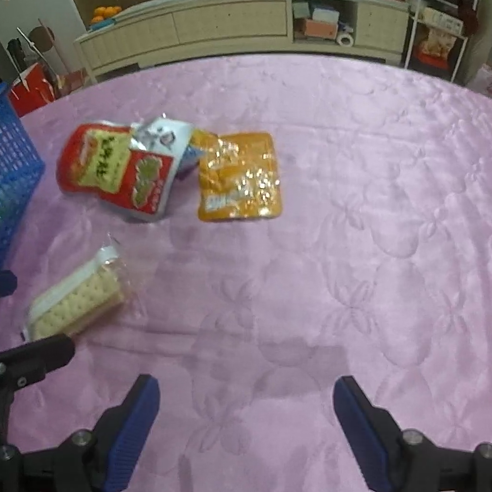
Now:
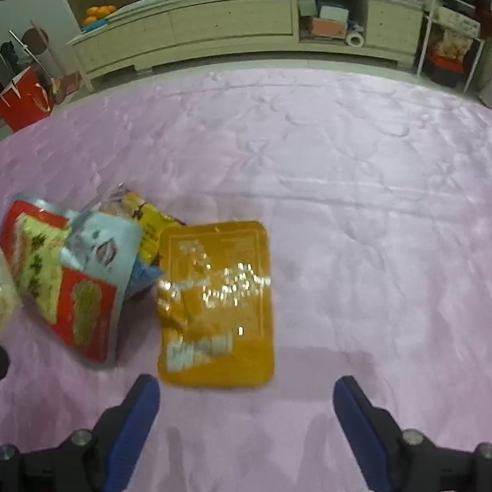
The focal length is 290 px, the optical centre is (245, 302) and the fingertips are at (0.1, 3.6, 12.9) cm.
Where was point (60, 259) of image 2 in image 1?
[129, 146]
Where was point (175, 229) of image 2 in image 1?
[210, 137]
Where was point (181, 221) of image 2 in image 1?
[214, 134]
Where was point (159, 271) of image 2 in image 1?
[204, 151]
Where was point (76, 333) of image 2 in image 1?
[135, 195]
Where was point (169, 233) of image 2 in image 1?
[206, 138]
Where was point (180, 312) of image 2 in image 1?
[216, 179]
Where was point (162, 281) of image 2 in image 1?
[205, 159]
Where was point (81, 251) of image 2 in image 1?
[147, 139]
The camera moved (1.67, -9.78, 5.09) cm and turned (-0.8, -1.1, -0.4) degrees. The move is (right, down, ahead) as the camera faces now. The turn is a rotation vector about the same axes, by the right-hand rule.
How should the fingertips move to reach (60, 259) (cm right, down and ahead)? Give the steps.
Same point in image 1: (129, 146)
Lens distortion: too large to triangulate
Depth by eye ≈ 13.3 cm
Right of the camera ≈ -10.0 cm
Down from the camera ≈ -2.3 cm
Offset = (right, down, depth) - fingertips = (-10.0, -2.3, 13.3) - (0.1, 3.6, 12.9) = (-10.1, -5.9, 0.4) cm
Would the fingertips close on that exact spot? no
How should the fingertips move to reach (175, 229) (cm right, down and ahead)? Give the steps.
Same point in image 1: (210, 137)
Lens distortion: too large to triangulate
Depth by eye ≈ 15.9 cm
Right of the camera ≈ -4.0 cm
Down from the camera ≈ -4.2 cm
Offset = (right, down, depth) - fingertips = (-4.0, -4.2, 15.9) - (0.1, 3.6, 12.9) = (-4.1, -7.8, 3.0) cm
Would the fingertips close on that exact spot? no
